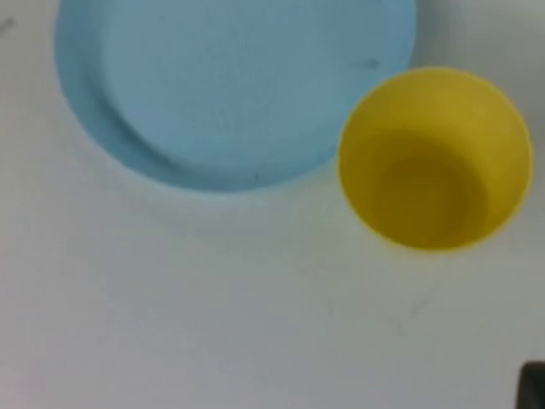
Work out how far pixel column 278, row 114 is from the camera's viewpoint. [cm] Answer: The camera is 39.8 centimeters from pixel column 278, row 114.
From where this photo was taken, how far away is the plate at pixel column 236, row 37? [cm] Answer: That's 40.9 centimeters.
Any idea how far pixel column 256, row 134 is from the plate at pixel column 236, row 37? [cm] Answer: approx 5.6 centimeters
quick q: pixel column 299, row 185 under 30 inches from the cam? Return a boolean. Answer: true
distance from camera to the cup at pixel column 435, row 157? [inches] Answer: Its depth is about 15.0 inches.
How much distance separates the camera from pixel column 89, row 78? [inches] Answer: Roughly 16.0 inches from the viewpoint.
